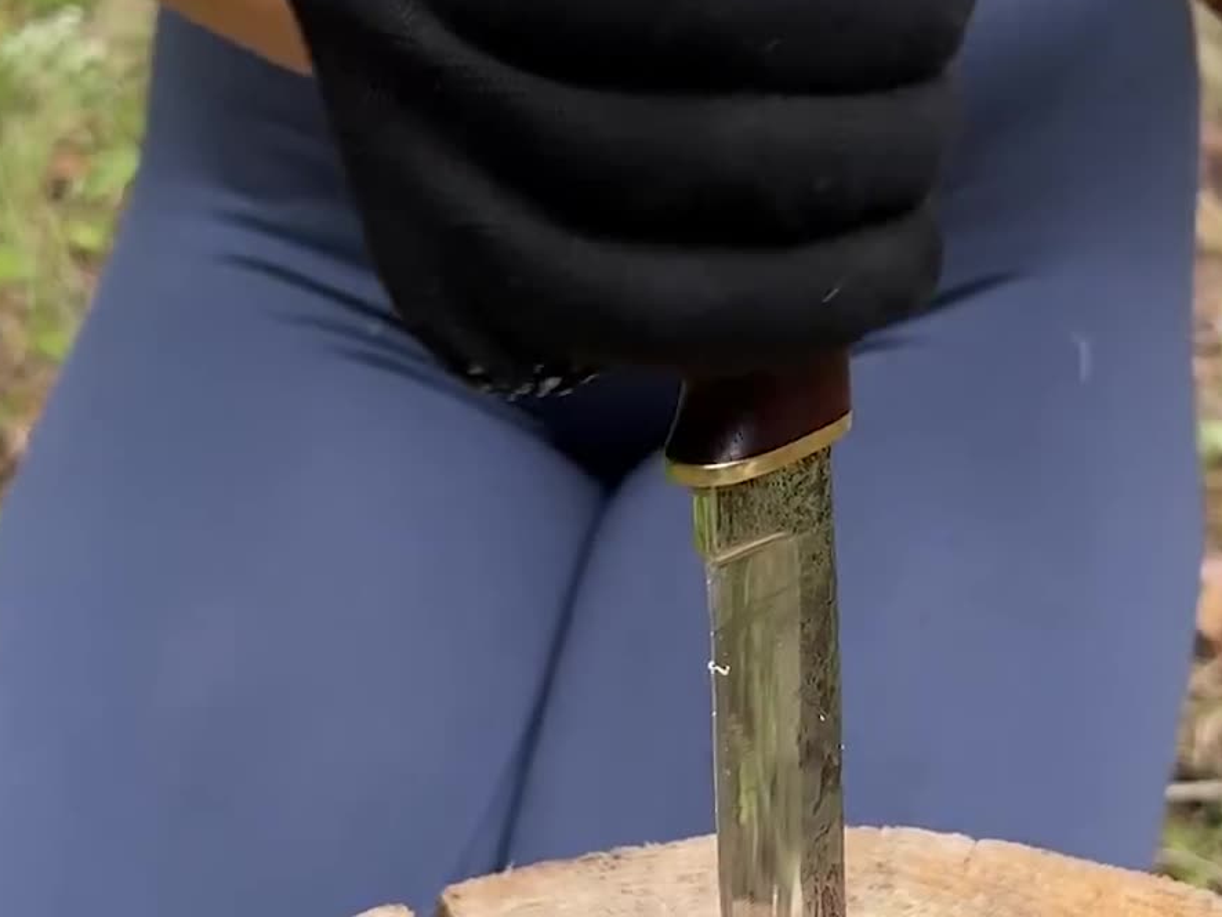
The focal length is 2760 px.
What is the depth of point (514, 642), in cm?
64.5
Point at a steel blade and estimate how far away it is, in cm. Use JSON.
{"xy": [775, 691], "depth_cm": 46.9}
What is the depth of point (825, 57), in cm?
43.6
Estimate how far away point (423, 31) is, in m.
0.433
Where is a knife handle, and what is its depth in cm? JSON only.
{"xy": [757, 421], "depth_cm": 45.3}
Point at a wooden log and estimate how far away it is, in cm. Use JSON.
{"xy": [866, 877], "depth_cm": 57.0}
